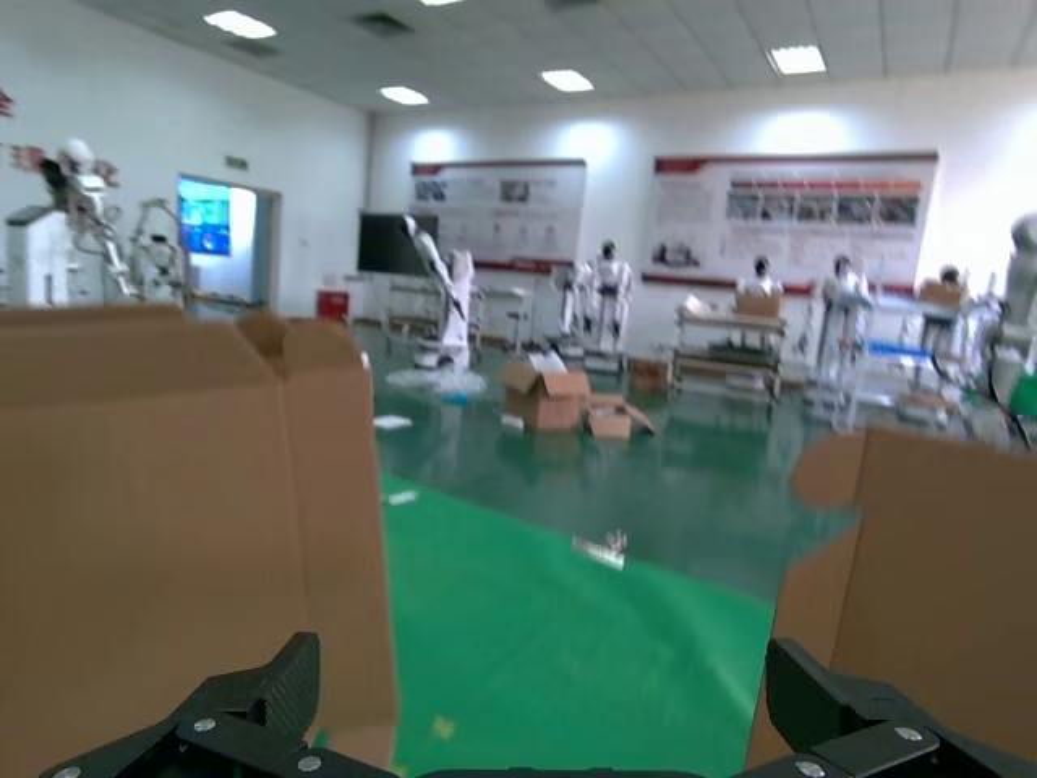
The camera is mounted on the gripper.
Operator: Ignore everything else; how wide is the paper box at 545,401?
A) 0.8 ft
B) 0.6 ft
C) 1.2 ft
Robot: A) 0.8 ft
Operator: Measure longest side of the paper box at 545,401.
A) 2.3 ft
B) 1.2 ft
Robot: B) 1.2 ft
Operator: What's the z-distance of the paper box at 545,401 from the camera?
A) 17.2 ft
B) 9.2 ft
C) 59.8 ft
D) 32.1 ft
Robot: B) 9.2 ft
